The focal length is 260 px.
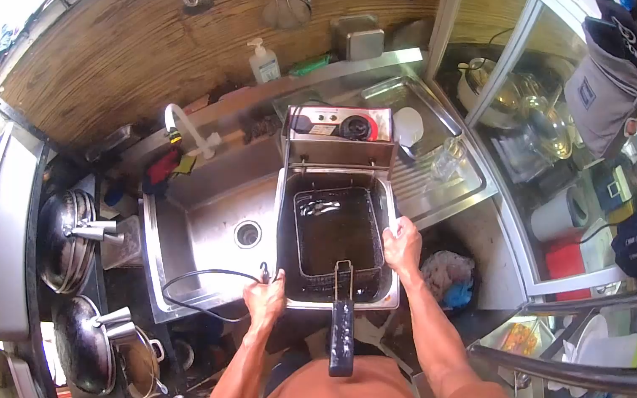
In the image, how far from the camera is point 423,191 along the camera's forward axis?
2.599 ft

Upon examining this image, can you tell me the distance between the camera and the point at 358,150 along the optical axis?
63.7 centimetres

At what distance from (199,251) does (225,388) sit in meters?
0.709

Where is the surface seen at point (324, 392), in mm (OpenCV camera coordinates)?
(14, 293, 316)

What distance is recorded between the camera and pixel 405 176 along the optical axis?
0.774 meters

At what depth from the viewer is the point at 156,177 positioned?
2.632 feet

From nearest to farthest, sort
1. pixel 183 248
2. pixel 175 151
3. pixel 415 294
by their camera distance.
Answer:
pixel 415 294, pixel 175 151, pixel 183 248

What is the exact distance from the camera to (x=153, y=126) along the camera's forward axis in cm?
76.8

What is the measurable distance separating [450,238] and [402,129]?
28.45 inches

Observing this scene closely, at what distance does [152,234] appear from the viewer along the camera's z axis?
73.9cm

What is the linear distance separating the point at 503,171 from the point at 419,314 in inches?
26.86

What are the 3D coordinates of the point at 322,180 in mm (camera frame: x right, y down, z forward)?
(9, -43, 621)

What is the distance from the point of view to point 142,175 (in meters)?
0.792

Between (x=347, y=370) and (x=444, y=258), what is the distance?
3.374 ft

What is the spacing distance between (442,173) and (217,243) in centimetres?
86.5

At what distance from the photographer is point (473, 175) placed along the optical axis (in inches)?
29.75

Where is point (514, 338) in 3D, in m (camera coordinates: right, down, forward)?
(0.618, 0.410, 0.538)

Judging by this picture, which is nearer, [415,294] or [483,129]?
[415,294]

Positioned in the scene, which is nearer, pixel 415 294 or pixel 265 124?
pixel 415 294

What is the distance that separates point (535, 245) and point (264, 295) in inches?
36.22

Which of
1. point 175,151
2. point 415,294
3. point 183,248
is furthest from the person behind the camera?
point 183,248

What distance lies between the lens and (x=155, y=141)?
78.3 centimetres
